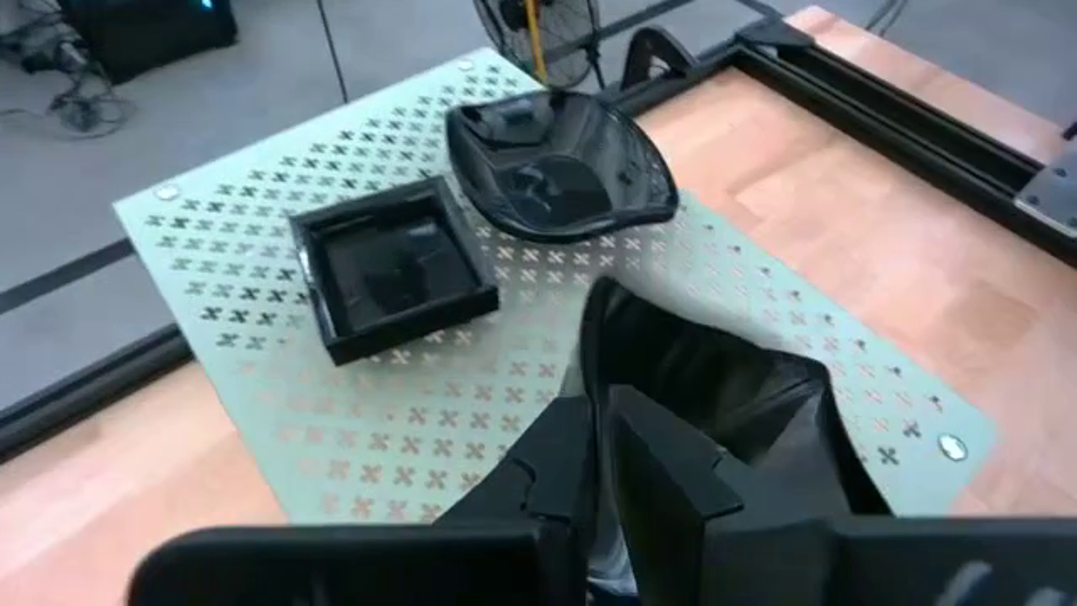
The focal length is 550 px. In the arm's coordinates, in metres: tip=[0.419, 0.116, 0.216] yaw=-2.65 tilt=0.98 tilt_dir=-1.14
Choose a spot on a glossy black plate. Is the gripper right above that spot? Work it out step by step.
Glossy black plate: pixel (724, 404)
Going straight down, the gripper lands at: (551, 520)
Error right in the image ≈ 0.063 m
Error up in the image ≈ 0.039 m
Image right, in the arm's axes = (cos(yaw), sin(yaw)) = (cos(-2.65), sin(-2.65)) = (-0.882, -0.472)
Image up, in the arm's axes = (-sin(yaw), cos(yaw)) = (0.472, -0.882)
Move = error right * image right + error up * image up = 0.063 * (-0.882, -0.472) + 0.039 * (0.472, -0.882) = (-0.037, -0.064) m
Target = tip + move = (0.419, 0.116) + (-0.037, -0.064) = (0.382, 0.052) m
Distance to move = sqrt((-0.037)^2 + (-0.064)^2) = 0.074 m
Lined up (within 0.02 m)? 0.074 >= 0.02, so no
